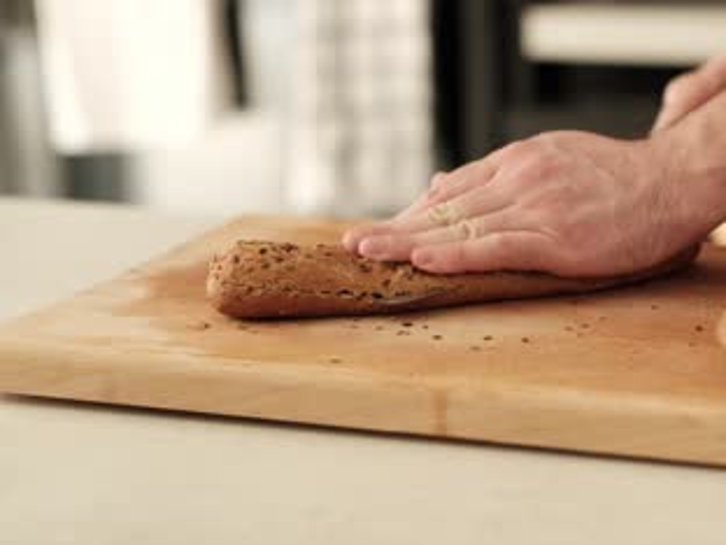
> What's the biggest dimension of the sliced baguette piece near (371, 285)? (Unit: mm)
Looks like 255 mm.
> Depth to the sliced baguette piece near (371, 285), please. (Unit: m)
Maybe 1.435 m.
